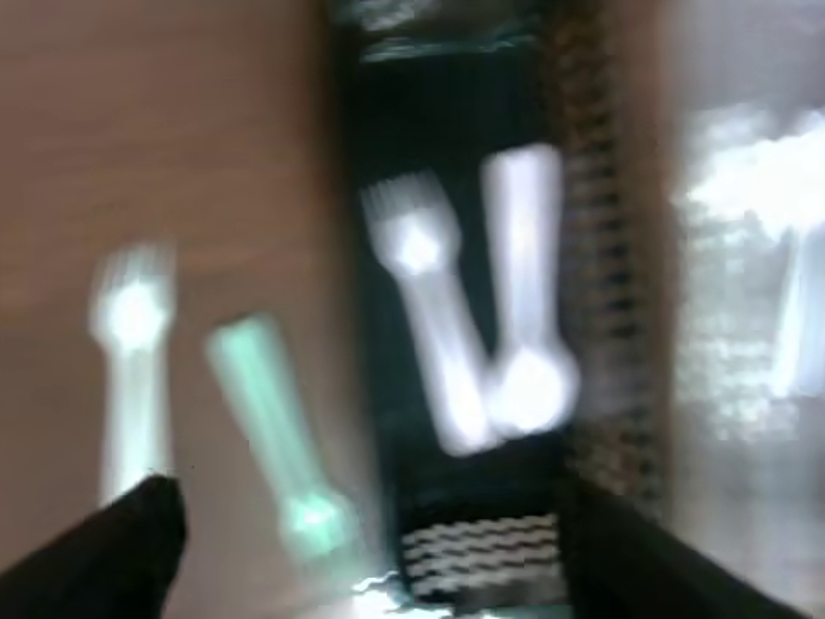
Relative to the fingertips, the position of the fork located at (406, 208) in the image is higher.
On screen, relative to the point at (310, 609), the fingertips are higher.
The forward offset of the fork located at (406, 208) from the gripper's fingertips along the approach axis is 23.5 cm.
